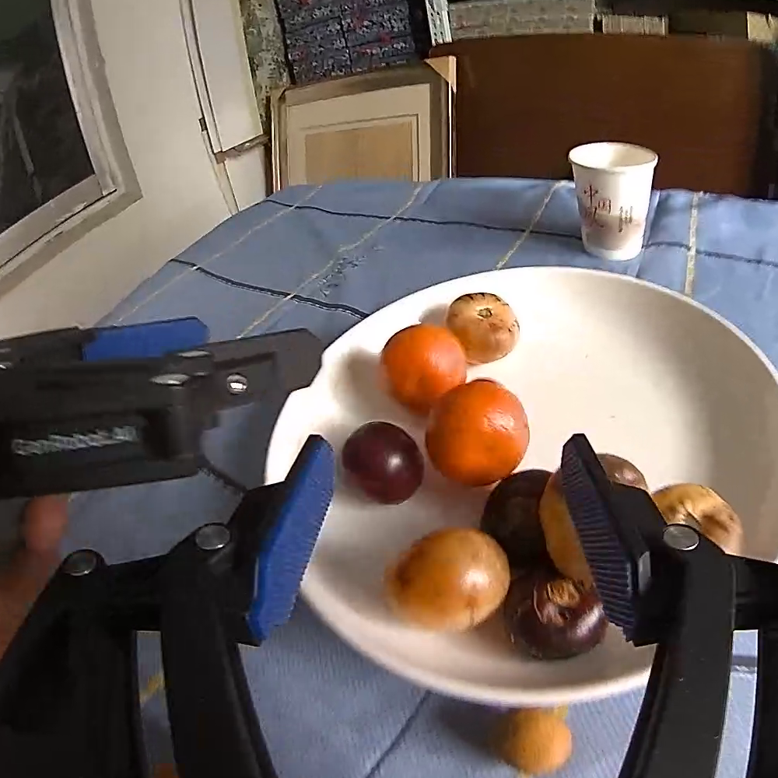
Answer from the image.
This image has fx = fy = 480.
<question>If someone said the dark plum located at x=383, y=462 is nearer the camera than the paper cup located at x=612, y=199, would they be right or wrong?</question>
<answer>right</answer>
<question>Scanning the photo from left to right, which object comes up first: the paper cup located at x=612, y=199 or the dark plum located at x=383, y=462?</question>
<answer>the dark plum</answer>
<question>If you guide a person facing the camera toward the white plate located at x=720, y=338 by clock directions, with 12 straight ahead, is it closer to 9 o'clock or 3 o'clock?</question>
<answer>9 o'clock</answer>
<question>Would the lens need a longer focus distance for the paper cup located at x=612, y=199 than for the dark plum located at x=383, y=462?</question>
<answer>yes</answer>
